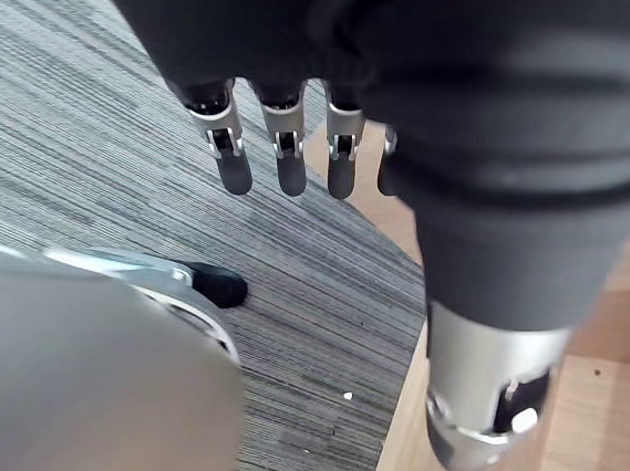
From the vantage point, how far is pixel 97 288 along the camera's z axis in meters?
0.133

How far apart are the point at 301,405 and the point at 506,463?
380mm

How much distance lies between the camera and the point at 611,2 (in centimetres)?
3.1

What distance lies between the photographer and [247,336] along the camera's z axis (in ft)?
1.924

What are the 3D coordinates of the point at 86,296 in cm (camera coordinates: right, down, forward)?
(-8.2, 2.2, 12.5)

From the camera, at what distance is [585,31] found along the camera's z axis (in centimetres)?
3.2

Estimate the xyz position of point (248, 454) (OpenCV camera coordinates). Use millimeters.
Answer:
(-111, 370, 556)

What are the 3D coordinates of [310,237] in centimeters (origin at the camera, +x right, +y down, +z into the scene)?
(-0.8, 0.4, 65.6)

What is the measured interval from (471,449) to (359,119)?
12.3 centimetres

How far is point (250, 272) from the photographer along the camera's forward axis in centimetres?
60.7

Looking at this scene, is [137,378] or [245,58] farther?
[137,378]

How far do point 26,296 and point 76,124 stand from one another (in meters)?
0.557

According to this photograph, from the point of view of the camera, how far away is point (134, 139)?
0.578 metres

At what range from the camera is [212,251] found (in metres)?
0.590

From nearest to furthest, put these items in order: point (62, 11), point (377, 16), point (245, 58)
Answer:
point (377, 16) → point (245, 58) → point (62, 11)

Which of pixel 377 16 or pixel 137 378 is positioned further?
pixel 137 378

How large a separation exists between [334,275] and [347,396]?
0.765ft

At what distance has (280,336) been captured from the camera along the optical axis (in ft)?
1.989

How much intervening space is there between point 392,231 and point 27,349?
22.89 inches

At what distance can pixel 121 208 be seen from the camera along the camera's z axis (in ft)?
1.818

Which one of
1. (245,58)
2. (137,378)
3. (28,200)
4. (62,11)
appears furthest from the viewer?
(62,11)
